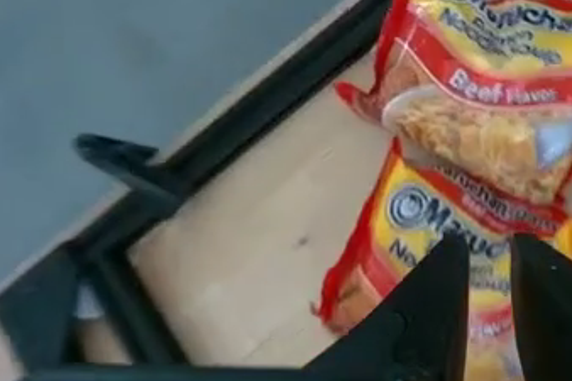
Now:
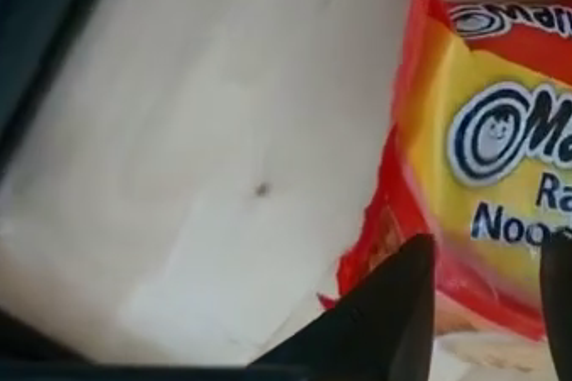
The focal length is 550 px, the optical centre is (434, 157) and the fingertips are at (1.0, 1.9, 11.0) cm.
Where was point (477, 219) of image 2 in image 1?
[393, 245]
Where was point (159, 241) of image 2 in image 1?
[241, 258]
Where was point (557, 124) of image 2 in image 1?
[442, 217]
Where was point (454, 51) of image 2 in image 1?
[399, 166]
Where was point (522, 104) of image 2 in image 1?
[423, 197]
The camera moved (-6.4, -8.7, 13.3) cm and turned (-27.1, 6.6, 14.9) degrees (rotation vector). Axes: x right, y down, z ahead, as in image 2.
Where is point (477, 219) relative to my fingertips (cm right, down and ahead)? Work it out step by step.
Match in image 1: (393, 245)
Lens distortion: small
Corrected for the turn = (393, 245) rotated by (27.1, -6.6, -14.9) degrees = (316, -3)
Parallax in y = -3 − 219 = -222 px
Pixels from centre = -3 − 157 = -160 px
Depth = (focal length × move down − pixels from centre × move ahead) / parallax = (550 × (-8.7) − (-160) × 13.3) / (-222) = (-4785 − (-2128)) / (-222) = -2657 / (-222) = 12.0 cm
Right of the camera = (x − centre x) × depth / focal length = (477 − 434) × 12.0 / 550 = 0.9 cm
Down from the camera = (y − centre y) × depth / focal length = (219 − 157) × 12.0 / 550 = 1.4 cm
From the fingertips = (right, down, depth) − fingertips = (0.9, 1.4, 12.0) − (1.0, 1.9, 11.0) = (-0.1, -0.5, 1.0) cm
Between the fingers? maybe
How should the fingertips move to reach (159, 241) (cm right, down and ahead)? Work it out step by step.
Match in image 1: (241, 258)
Lens distortion: small
Corrected for the turn = (241, 258) rotated by (27.1, -6.6, -14.9) degrees = (165, 52)
Parallax in y = 52 − 241 = -189 px
Pixels from centre = 52 − 157 = -105 px
Depth = (focal length × move down − pixels from centre × move ahead) / parallax = (550 × (-8.7) − (-105) × 13.3) / (-189) = (-4785 − (-1396.5)) / (-189) = -3388.5 / (-189) = 17.9 cm
Right of the camera = (x − centre x) × depth / focal length = (159 − 434) × 17.9 / 550 = -8.9 cm
Down from the camera = (y − centre y) × depth / focal length = (241 − 157) × 17.9 / 550 = 2.7 cm
From the fingertips = (right, down, depth) − fingertips = (-8.9, 2.7, 17.9) − (1.0, 1.9, 11.0) = (-9.9, 0.8, 6.9) cm
Between the fingers? no
